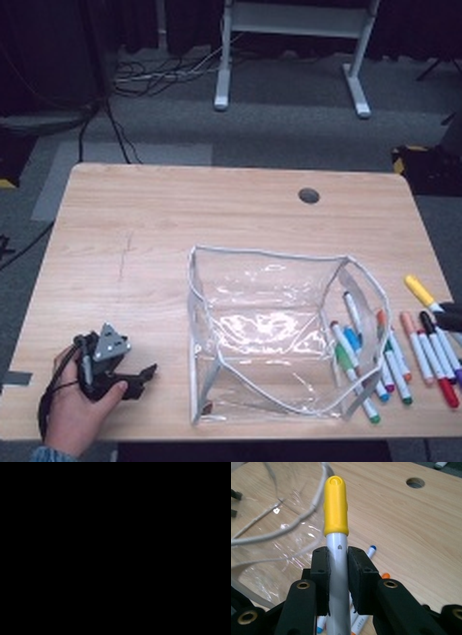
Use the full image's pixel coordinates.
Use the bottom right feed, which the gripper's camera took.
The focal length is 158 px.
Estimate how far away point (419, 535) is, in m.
0.354
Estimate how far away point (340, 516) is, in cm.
11.4
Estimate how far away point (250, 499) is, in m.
0.484
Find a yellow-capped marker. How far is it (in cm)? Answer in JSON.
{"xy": [336, 505], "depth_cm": 11.8}
